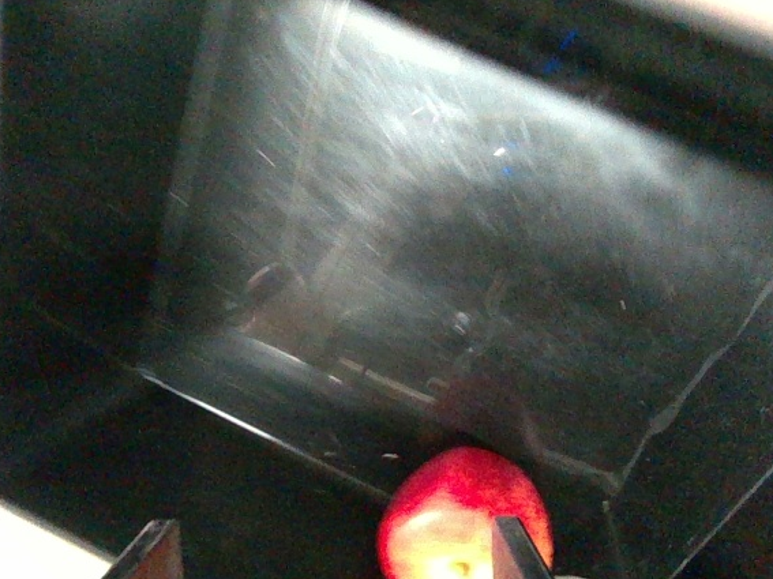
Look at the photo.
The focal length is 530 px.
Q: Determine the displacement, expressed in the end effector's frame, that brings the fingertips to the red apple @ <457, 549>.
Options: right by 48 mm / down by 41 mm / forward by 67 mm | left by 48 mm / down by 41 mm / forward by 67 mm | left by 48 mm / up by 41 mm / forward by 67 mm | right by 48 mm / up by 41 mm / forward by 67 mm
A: right by 48 mm / down by 41 mm / forward by 67 mm
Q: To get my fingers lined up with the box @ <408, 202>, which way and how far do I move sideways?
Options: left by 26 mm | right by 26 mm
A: right by 26 mm
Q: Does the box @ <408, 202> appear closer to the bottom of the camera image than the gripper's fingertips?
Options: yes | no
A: no
